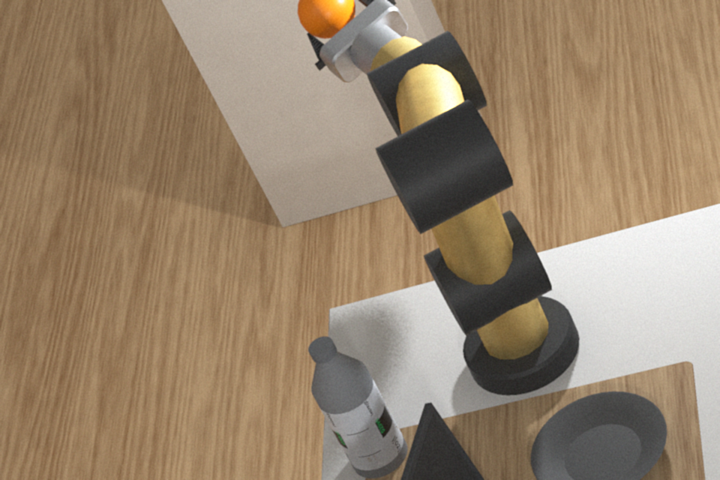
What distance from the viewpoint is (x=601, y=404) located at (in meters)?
2.445

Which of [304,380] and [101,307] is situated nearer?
[304,380]

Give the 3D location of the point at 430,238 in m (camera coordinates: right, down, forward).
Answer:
(0.123, -0.002, 3.795)

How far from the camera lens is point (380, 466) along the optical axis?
2501mm

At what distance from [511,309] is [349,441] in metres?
0.240

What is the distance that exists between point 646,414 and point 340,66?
0.634m

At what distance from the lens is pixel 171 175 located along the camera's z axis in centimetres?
423.4

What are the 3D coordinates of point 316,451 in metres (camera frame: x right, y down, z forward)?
(-0.070, 0.344, 3.504)

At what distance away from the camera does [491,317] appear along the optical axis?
2.465m

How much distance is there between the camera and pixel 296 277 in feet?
12.643

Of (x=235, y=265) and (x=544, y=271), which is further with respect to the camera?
(x=235, y=265)

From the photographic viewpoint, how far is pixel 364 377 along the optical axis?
96.16 inches

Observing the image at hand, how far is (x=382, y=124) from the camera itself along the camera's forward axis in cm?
381.0

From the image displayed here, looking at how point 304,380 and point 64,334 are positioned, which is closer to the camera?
point 304,380

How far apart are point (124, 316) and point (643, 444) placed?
1.740 metres

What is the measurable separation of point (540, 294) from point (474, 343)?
0.130m

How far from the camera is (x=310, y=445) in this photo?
3520mm
